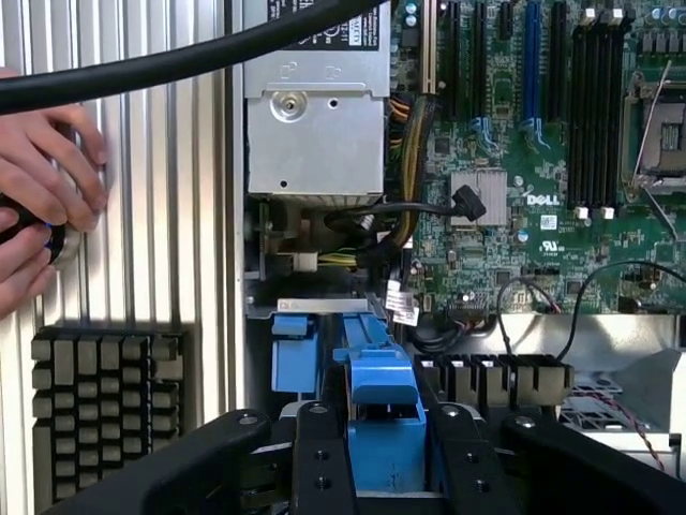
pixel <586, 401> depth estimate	0.320 meters
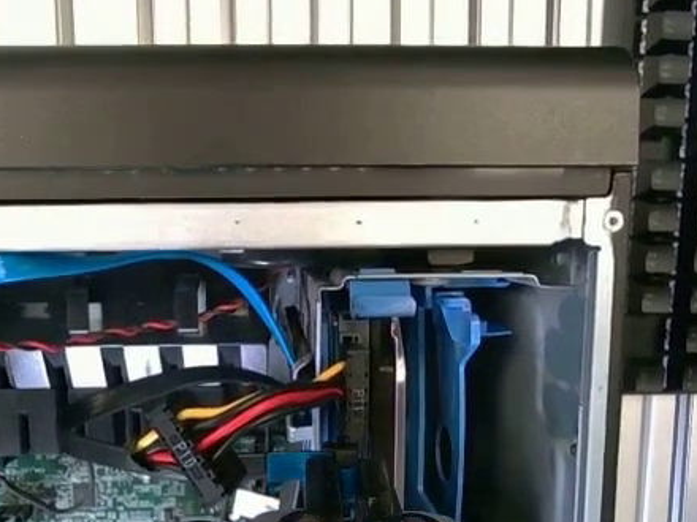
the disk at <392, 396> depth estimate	0.172 meters
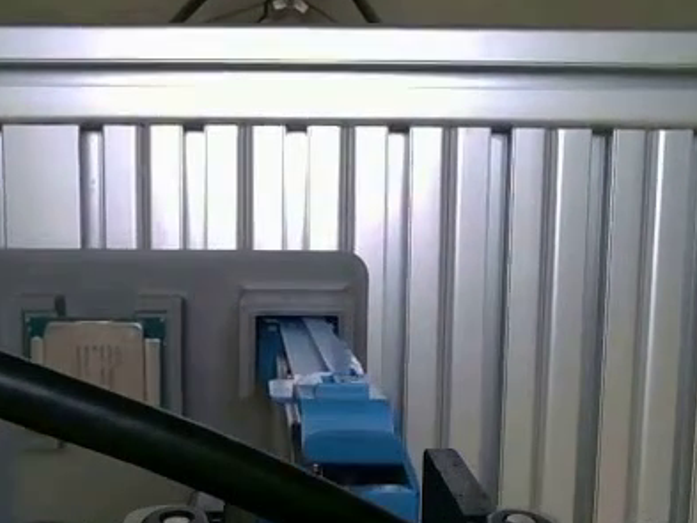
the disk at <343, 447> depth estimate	0.111 meters
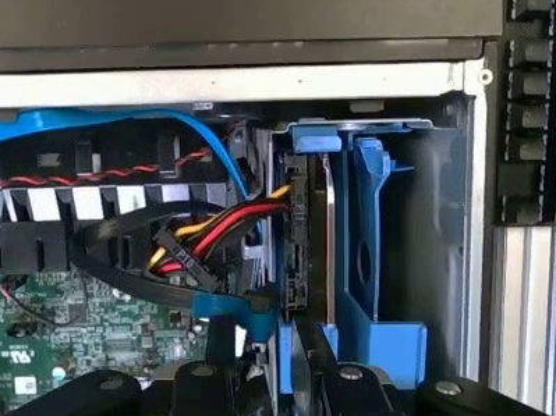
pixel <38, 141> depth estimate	0.236 meters
